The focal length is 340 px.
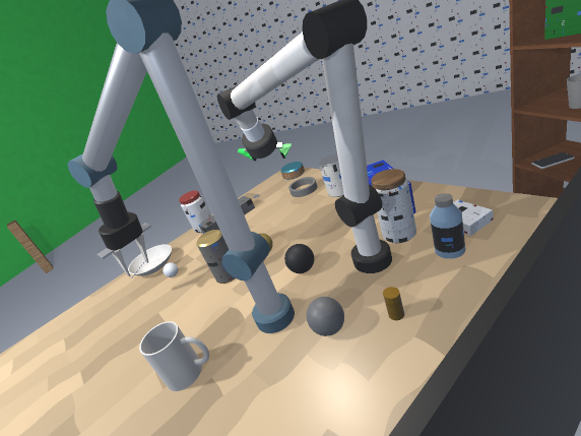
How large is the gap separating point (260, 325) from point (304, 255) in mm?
176

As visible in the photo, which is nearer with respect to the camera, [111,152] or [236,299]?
[111,152]

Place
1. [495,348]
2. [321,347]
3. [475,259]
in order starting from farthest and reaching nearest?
[475,259] → [321,347] → [495,348]

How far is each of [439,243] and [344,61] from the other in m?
0.390

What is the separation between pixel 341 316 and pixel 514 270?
266mm

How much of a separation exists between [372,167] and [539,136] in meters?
1.191

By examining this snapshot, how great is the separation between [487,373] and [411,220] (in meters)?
0.388

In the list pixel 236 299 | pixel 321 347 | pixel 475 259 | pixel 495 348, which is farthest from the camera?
pixel 236 299

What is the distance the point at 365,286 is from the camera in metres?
0.691

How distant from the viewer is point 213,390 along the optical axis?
591 mm

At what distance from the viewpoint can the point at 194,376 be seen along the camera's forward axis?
0.619 m

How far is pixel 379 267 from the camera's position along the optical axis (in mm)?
701

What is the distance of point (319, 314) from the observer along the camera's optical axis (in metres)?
0.583

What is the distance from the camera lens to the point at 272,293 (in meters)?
0.641

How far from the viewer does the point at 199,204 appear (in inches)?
42.49

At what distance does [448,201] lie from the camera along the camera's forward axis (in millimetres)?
633

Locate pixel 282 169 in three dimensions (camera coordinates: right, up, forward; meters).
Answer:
(-0.030, 0.181, 1.274)

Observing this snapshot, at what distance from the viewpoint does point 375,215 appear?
2.913 ft

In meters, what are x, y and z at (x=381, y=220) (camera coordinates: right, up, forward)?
(0.196, -0.004, 0.755)

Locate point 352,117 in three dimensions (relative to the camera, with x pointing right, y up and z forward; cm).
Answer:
(9.7, 15.7, 54.0)

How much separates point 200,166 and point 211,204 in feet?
0.221

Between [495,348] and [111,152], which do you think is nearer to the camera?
[495,348]
